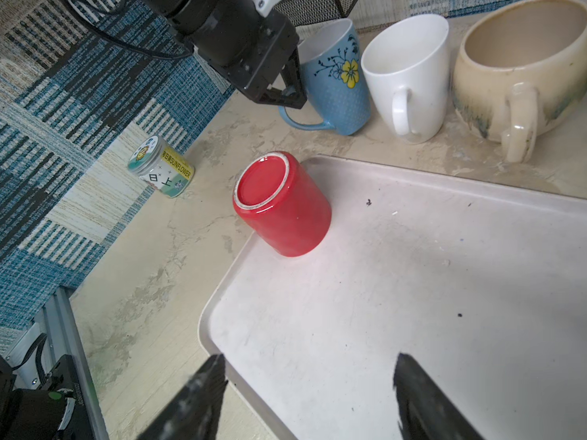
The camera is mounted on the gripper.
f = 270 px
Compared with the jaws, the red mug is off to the left.
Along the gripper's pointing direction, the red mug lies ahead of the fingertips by 18.6 centimetres.
